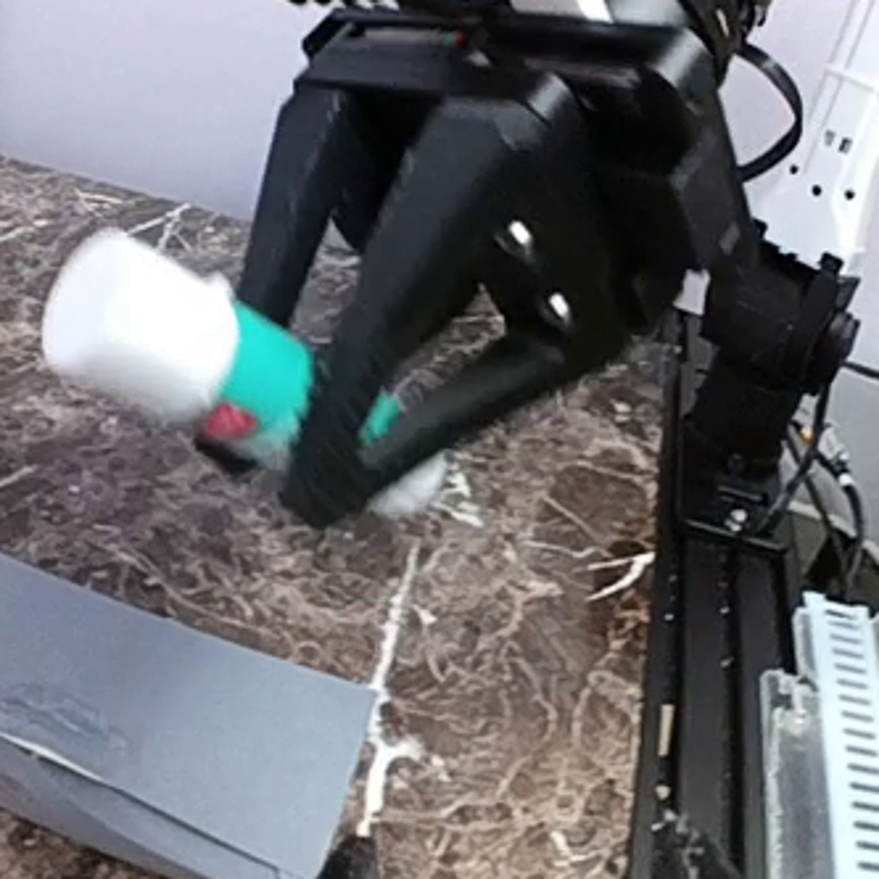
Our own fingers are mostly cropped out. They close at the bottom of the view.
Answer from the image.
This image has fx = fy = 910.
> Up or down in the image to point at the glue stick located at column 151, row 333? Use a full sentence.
To aim directly at the glue stick located at column 151, row 333, the end effector must shift, in its own camera frame, up.
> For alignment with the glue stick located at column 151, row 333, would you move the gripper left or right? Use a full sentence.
To center on the glue stick located at column 151, row 333, the arm must translate left.
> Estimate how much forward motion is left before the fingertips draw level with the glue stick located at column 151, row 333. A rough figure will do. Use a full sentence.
For the fingertips to be even with the glue stick located at column 151, row 333, the arm must advance 60 mm.
